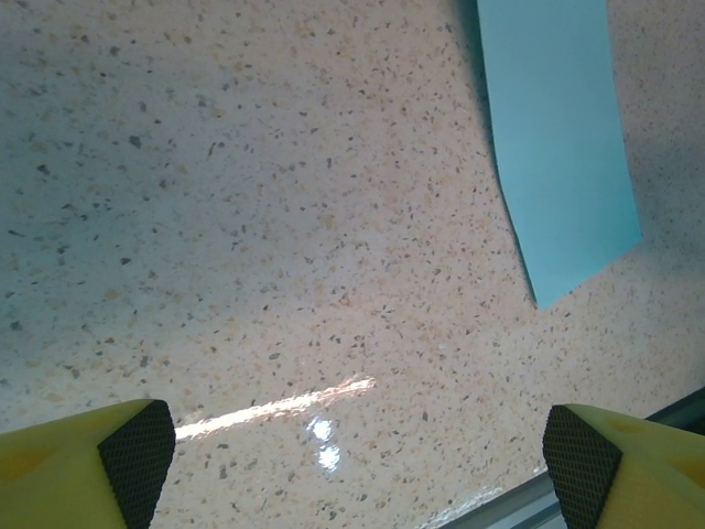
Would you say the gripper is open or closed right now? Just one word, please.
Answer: Open
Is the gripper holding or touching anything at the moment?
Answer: It doesn't appear to be holding anything, as the space between its fingers is empty.
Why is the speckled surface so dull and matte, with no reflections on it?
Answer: It's actually shiny, with bright reflections.
Say the move that gets the fingers lined up with the sheet at (556, 143). I need it in m. Format: JSON Count right and down as positive.
Answer: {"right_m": 0.118, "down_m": -0.021}
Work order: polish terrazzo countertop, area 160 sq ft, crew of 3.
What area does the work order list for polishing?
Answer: The work order lists an area of 160 sq ft.
